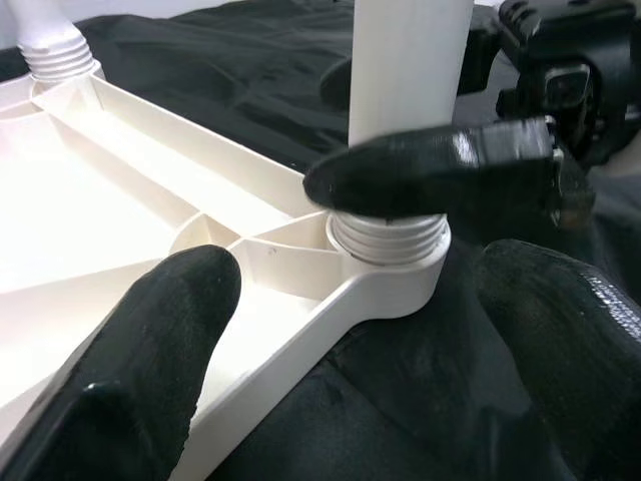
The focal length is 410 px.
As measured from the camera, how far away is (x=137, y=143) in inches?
12.49

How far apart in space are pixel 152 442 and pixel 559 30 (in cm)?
14.9

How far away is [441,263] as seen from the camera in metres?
0.181

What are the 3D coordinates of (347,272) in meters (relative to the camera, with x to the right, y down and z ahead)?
(0.010, 0.014, 0.179)

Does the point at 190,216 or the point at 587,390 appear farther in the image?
the point at 190,216

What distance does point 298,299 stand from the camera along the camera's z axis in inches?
7.63

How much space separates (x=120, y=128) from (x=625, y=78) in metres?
0.341

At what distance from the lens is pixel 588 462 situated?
0.065 metres

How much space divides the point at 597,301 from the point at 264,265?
0.143m

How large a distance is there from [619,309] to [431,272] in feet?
0.370

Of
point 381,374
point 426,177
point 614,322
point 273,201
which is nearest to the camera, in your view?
point 614,322

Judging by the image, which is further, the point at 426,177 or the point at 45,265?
the point at 45,265

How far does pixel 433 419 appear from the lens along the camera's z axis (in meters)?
0.161

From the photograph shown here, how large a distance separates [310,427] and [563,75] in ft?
0.490

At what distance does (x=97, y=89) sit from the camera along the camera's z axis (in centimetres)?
34.9

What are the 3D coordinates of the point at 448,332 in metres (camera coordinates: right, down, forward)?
(0.057, 0.042, 0.188)

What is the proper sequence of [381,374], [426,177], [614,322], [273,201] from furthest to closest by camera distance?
1. [273,201]
2. [381,374]
3. [426,177]
4. [614,322]

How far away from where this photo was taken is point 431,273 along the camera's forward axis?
177mm

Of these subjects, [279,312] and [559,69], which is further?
[279,312]

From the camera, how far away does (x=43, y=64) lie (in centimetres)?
33.8

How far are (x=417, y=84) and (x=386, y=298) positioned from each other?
93 millimetres

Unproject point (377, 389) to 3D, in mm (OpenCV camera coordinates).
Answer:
(22, 62, 169)

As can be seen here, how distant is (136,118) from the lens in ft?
1.071
